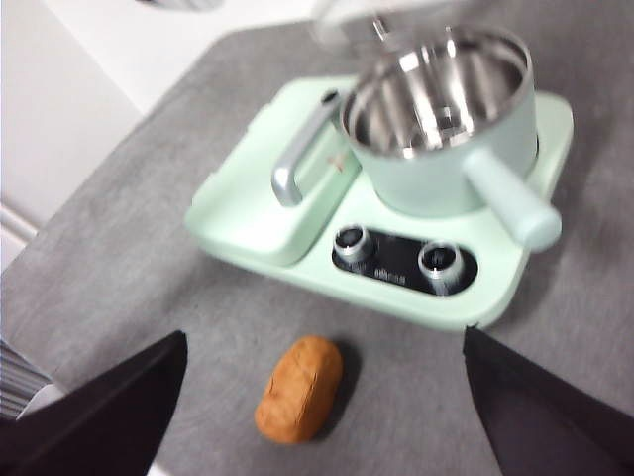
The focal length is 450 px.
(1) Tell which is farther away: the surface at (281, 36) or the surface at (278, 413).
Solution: My answer is the surface at (281, 36).
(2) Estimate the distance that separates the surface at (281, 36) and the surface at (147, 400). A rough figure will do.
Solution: That's roughly 0.90 metres.
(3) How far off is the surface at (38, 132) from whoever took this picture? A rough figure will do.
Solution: Roughly 1.27 metres.
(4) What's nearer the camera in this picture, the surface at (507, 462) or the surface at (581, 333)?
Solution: The surface at (507, 462) is the nearer one.
